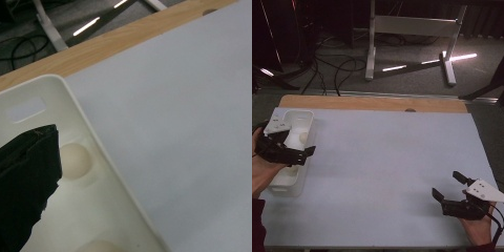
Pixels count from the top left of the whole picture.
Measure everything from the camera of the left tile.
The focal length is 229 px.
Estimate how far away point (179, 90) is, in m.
0.346
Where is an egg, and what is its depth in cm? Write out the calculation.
Pixel: (74, 161)
Endpoints: (74, 143), (78, 177)
Size in pixels = sqrt((78 - 74)^2 + (177 - 143)^2) = 34 px
Physical size ≈ 3.9 cm
Depth = focal length * physical size / size in pixels = 229 * 3.9 / 34 = 26.3 cm
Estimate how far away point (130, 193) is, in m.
0.256
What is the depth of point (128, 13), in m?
1.651
